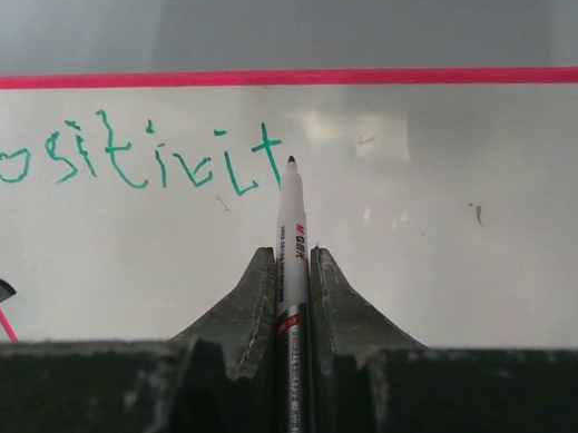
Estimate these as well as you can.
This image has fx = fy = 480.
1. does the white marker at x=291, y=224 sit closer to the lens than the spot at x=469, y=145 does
Yep.
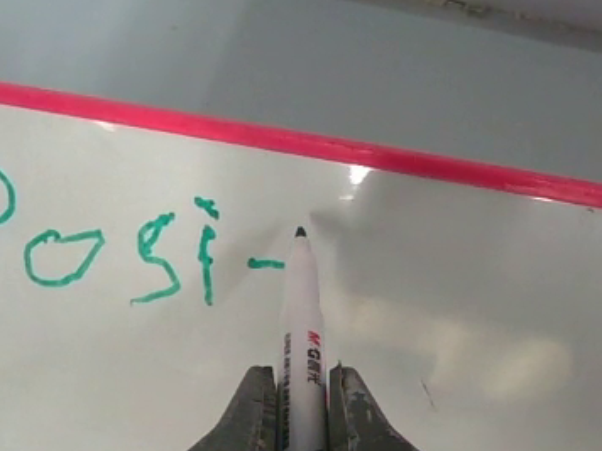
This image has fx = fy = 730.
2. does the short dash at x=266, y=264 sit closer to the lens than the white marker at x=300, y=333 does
Nope.
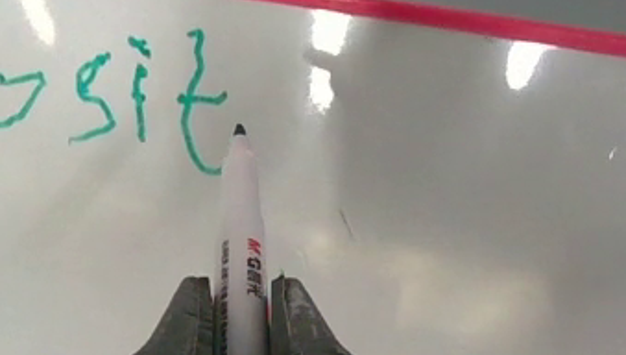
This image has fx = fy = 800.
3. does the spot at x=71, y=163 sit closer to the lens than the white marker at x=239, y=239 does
Nope.
